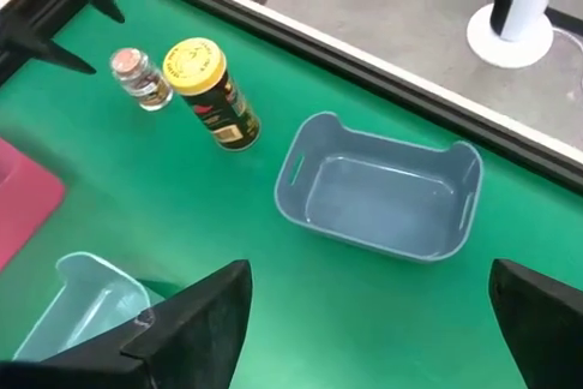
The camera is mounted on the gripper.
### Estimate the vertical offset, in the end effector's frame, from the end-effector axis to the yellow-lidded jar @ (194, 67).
Up: 5.6 centimeters.

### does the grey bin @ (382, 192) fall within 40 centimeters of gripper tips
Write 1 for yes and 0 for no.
1

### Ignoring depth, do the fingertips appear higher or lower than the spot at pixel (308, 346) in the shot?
Higher.

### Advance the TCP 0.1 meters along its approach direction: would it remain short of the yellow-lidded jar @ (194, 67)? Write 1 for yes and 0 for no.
1

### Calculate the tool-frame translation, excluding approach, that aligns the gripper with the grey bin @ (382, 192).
Right: 2.4 centimeters and down: 5.4 centimeters.

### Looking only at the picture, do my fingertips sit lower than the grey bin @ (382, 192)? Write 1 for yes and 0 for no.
1.

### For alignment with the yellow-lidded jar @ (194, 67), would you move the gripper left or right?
Left.

